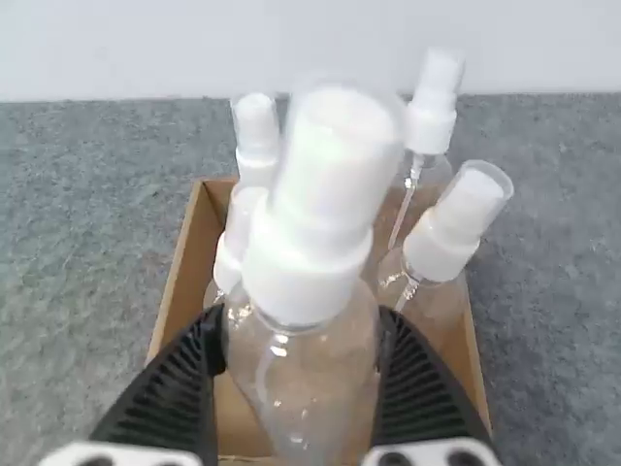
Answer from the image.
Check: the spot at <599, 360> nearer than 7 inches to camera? No.
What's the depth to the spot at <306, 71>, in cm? I'd estimate 36.9 centimetres.
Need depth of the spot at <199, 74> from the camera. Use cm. Its depth is about 36.8 centimetres.
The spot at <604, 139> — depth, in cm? 35.8 centimetres from the camera.
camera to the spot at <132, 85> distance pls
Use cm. Approximately 37.3 centimetres.
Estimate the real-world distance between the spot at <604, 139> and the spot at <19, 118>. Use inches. Best guess: 19.0 inches.
